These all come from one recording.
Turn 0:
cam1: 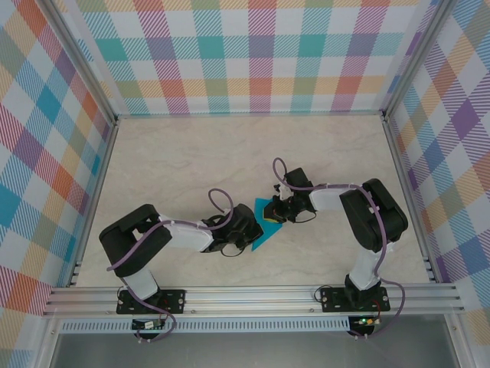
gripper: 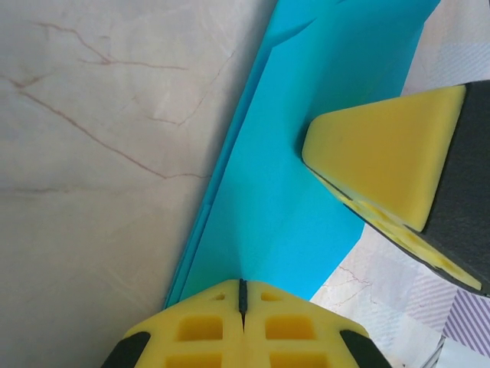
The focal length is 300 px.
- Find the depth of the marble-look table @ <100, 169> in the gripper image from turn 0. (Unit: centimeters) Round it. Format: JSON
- {"answer_cm": 6}
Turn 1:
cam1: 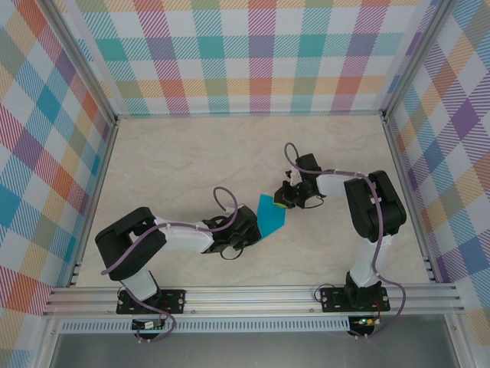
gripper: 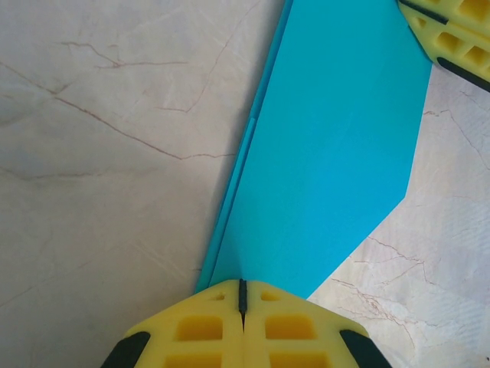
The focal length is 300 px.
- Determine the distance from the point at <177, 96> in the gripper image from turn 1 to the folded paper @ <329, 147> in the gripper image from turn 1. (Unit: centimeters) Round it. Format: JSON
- {"answer_cm": 6}
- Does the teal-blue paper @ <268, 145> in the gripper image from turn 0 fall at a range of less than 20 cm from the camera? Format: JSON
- {"answer": true}
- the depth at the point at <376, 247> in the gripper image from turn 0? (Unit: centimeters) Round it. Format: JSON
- {"answer_cm": 17}
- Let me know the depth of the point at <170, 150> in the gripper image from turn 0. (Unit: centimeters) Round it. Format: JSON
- {"answer_cm": 7}
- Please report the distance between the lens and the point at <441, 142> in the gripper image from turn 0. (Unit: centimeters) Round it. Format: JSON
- {"answer_cm": 7}
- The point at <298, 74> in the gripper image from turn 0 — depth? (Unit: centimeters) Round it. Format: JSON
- {"answer_cm": 9}
